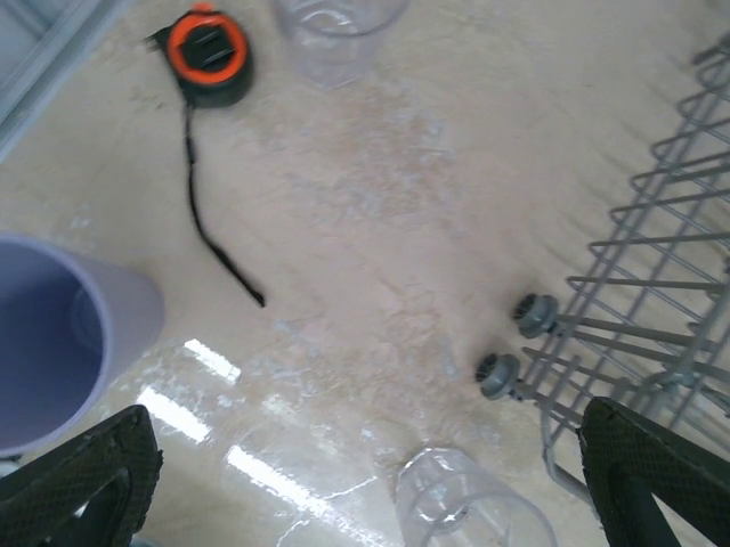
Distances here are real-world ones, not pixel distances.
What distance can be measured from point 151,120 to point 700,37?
442 mm

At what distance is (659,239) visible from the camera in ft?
1.045

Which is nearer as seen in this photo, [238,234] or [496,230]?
[238,234]

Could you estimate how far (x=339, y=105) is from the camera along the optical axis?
32.2 cm

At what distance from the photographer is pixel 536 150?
34.5cm

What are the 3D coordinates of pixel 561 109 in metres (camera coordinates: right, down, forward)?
(0.159, -0.127, 0.349)

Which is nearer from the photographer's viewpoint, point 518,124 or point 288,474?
point 288,474

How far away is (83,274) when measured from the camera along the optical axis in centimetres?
17.8

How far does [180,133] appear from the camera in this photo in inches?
11.98

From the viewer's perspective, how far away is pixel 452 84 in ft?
1.099

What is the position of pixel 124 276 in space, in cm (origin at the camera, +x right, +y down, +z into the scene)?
(-12.9, 0.3, 24.1)

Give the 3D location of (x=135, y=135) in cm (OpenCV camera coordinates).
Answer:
(-15.3, -9.2, 30.0)

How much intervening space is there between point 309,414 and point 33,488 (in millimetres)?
264

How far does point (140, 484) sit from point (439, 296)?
266 millimetres

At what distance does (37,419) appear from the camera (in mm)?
194

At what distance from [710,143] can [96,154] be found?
0.474 metres

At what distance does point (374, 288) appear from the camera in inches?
12.79

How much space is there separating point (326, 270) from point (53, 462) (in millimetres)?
254

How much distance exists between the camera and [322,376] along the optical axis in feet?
1.046

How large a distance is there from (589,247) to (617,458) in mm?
304
